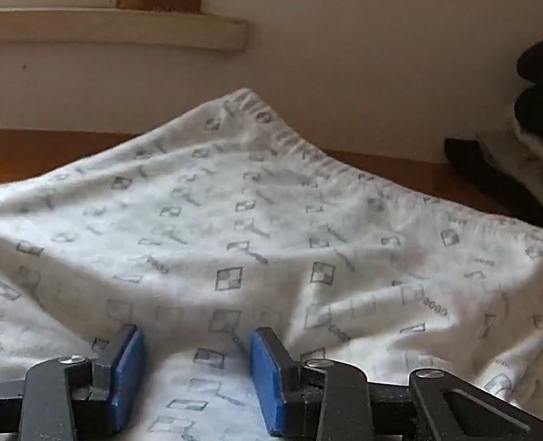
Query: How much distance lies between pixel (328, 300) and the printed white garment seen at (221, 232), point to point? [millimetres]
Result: 55 mm.
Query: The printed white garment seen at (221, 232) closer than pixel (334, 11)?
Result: Yes.
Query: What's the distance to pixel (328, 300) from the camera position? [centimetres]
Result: 15.4 cm.
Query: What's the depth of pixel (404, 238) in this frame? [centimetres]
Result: 20.9 cm.
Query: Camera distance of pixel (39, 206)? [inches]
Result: 7.7 in.
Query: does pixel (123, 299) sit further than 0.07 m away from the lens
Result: Yes.
